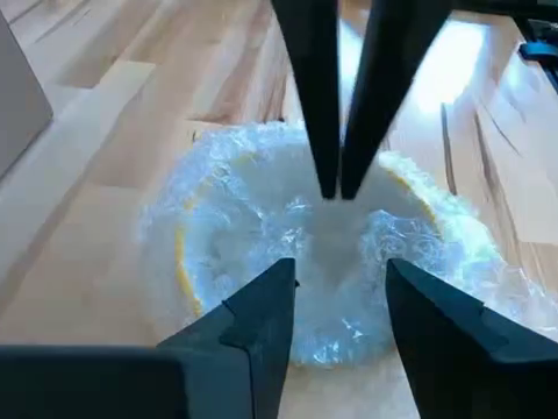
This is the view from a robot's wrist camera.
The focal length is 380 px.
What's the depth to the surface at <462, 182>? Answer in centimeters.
The surface at <462, 182> lies at roughly 28.3 cm from the camera.
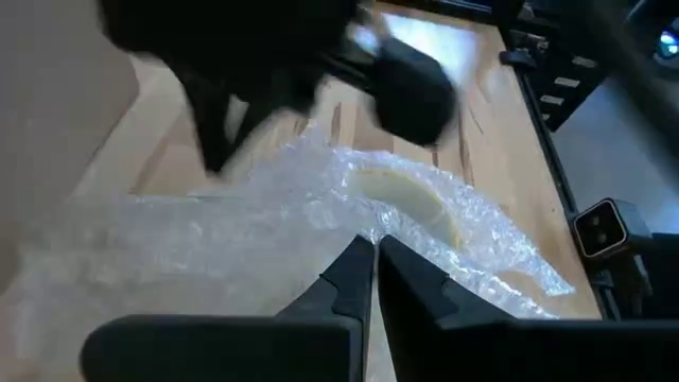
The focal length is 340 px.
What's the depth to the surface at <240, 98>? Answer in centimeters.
The surface at <240, 98> lies at roughly 15.4 cm from the camera.
